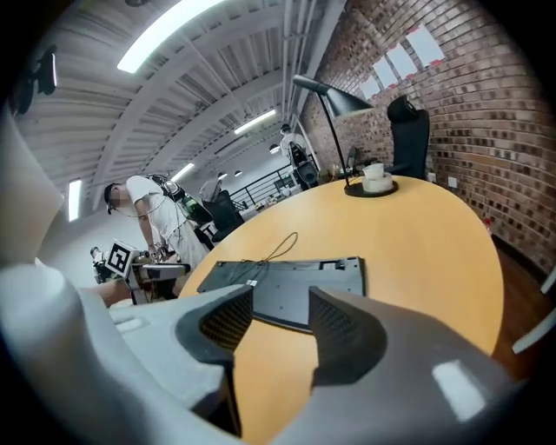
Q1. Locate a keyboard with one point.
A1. 287,279

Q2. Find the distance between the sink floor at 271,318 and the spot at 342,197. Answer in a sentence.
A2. The camera can't see the sink floor from here.

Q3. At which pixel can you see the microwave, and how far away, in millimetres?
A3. I'd need a view that shows the microwave, and this one doesn't.

